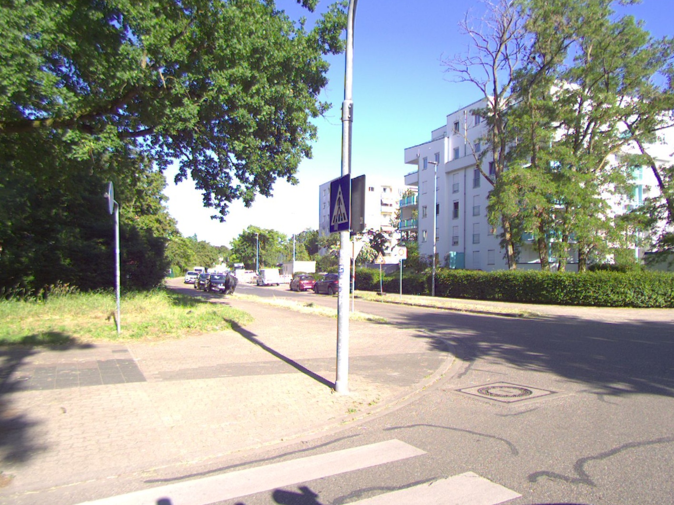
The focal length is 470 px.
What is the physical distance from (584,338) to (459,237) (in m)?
40.2

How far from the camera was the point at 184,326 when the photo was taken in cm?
1108

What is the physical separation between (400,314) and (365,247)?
135 ft

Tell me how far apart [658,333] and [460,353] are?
21.1 feet

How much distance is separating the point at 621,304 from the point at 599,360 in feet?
50.8

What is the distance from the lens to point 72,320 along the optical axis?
37.4 ft

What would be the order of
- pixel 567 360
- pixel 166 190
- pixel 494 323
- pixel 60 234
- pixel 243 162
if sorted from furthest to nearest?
pixel 166 190, pixel 60 234, pixel 243 162, pixel 494 323, pixel 567 360

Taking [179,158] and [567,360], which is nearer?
[567,360]

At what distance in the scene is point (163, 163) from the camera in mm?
19445

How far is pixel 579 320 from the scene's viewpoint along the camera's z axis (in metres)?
16.2

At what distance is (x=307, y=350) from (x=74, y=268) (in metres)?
19.1

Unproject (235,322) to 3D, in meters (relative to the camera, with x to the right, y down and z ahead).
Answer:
(-2.76, 1.84, 12.57)

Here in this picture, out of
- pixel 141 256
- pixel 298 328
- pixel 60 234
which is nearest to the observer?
pixel 298 328

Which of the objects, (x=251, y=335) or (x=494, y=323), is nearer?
(x=251, y=335)

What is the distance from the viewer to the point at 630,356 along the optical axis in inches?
361

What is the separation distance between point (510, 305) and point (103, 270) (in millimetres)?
20786

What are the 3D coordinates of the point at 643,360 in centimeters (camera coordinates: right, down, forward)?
(558, 191, 875)

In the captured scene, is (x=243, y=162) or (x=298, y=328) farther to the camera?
(x=243, y=162)

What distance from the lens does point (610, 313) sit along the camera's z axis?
61.2ft

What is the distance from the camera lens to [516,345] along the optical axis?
34.6 feet

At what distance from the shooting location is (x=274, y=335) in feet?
35.8

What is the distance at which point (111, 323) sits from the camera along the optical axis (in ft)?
35.2

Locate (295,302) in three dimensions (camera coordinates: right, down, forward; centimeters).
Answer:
(-185, 212, 2058)
